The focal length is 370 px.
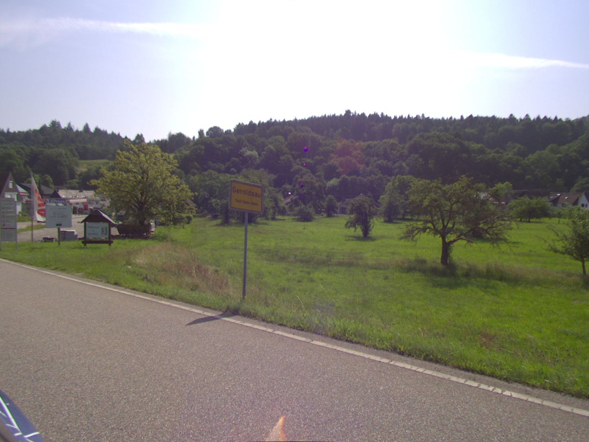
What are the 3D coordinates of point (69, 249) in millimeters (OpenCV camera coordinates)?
(-13656, 1703, 22197)

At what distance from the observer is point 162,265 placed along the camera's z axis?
1346 cm

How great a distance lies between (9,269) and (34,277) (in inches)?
137

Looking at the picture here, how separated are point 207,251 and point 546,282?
2566 centimetres

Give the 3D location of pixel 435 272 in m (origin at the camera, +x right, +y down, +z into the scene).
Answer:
(9.67, 3.42, 25.29)

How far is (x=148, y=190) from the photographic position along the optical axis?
42.9 m

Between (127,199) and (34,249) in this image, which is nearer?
(34,249)

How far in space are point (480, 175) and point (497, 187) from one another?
28510 mm

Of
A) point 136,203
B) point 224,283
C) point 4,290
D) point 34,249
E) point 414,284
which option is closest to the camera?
point 4,290

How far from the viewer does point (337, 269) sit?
26.3m

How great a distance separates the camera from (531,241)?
48.4 meters

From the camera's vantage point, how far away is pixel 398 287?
2061 cm

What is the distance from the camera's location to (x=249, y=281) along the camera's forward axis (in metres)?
21.3

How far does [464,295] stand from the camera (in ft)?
61.9

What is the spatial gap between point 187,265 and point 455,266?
19713 millimetres

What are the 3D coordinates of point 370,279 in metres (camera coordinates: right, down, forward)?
(4.85, 3.57, 23.34)

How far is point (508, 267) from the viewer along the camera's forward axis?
2591cm

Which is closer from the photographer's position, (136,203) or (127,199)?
(127,199)

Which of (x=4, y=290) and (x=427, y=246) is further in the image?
(x=427, y=246)

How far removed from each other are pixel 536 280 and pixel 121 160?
1506 inches

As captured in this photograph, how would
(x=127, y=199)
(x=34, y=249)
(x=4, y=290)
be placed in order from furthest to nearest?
1. (x=127, y=199)
2. (x=34, y=249)
3. (x=4, y=290)

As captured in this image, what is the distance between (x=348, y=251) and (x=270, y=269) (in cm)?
1215

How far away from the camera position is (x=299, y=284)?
20.5 m
